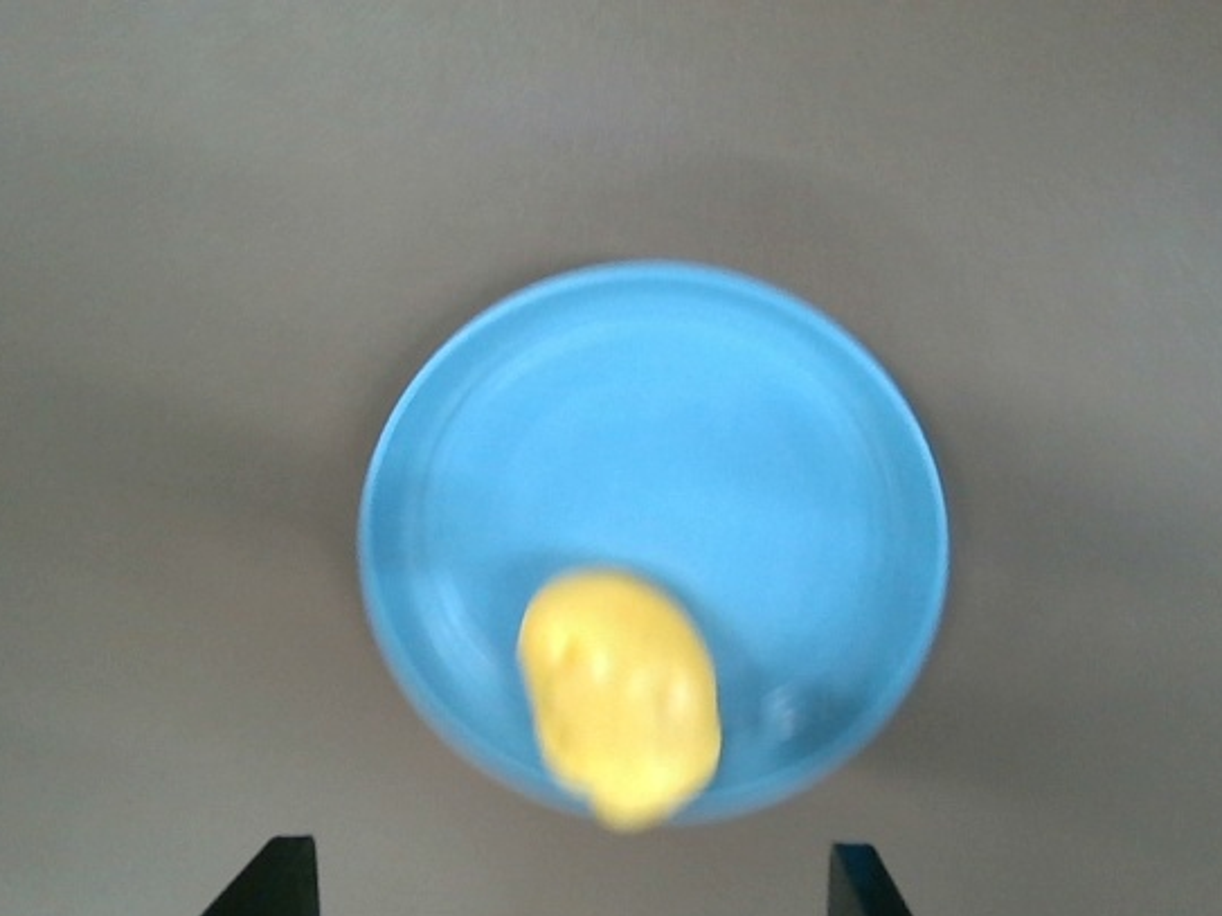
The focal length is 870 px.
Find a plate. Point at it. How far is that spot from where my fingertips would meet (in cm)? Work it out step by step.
Where the fingertips would meet: at (580, 860), depth ≈ 16.4 cm
Plate: at (669, 421), depth ≈ 29.4 cm
Ahead = object depth − fingertip depth = 29.4 − 16.4 = 13.0 cm
Right of the fingertips ≈ 2.1 cm
Down from the fingertips ≈ -10.1 cm
Straight-line distance = √(ahead² + right² + down²) = √(13.0² + 2.1² + (-10.1)²) = 16.6 cm
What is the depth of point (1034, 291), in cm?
27.8
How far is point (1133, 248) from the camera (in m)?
0.272
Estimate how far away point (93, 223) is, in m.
0.288
